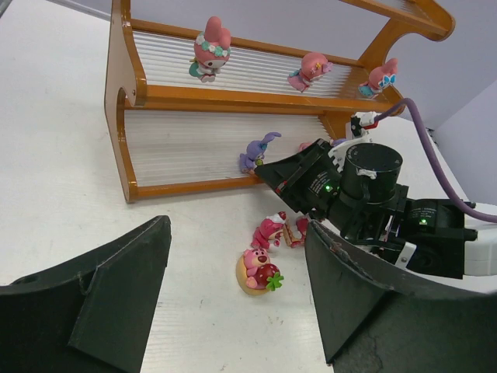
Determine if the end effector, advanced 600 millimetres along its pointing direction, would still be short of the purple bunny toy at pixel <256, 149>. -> no
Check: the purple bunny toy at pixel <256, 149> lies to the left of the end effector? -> no
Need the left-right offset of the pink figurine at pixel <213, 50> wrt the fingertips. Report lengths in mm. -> left by 37 millimetres
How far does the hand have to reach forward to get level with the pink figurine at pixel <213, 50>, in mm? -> 255 millimetres
